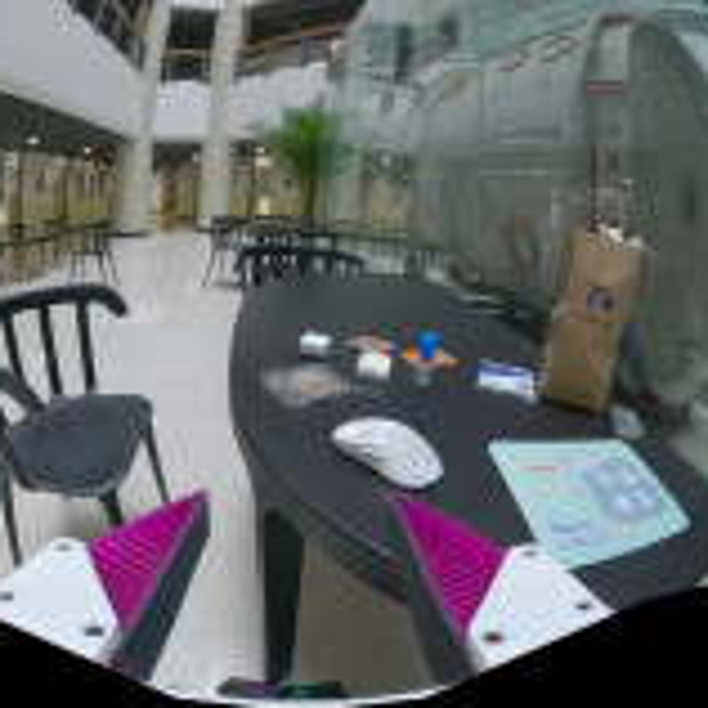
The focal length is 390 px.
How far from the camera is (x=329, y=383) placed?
56.2cm

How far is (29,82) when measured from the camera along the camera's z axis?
2.286m

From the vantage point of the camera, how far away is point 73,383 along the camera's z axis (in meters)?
1.980

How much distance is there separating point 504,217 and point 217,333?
7.556ft

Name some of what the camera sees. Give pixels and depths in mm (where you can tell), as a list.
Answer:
- black chair [47, 405]
- dark round table [315, 463]: 398 mm
- white computer mouse [387, 450]: 391 mm
- brown paper bag [598, 320]: 538 mm

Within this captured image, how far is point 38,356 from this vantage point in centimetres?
220.8

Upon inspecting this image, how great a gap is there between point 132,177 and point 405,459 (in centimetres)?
810.4

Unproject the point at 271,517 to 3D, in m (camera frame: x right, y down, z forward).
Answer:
(-0.094, 0.194, 0.429)

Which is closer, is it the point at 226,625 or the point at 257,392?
the point at 257,392

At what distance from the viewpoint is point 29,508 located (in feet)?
3.383

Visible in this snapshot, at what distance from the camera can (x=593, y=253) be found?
522 mm

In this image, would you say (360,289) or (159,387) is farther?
(159,387)

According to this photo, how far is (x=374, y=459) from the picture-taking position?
394 mm

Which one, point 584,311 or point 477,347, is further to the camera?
point 477,347

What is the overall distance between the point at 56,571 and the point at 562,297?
71.2cm

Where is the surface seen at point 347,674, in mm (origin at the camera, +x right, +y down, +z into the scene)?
(19, 862, 790)

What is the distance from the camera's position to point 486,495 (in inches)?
14.76

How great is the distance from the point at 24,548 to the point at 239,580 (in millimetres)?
798
